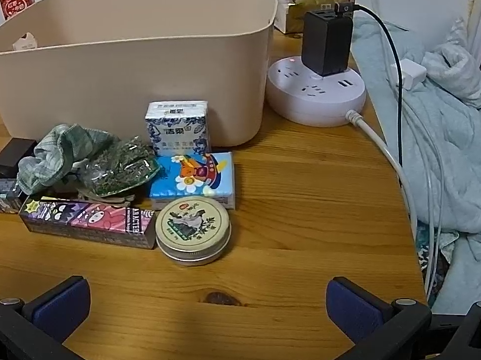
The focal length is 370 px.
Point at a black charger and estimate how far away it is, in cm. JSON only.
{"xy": [328, 42], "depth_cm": 36.0}
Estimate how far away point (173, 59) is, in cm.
27.1
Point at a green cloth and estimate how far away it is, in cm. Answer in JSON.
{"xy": [62, 156], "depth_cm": 27.8}
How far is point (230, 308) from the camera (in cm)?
23.9
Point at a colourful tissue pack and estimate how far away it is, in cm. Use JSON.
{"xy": [193, 180], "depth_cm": 29.4}
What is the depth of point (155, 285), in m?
0.25
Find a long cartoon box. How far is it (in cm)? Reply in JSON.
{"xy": [90, 222], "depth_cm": 26.4}
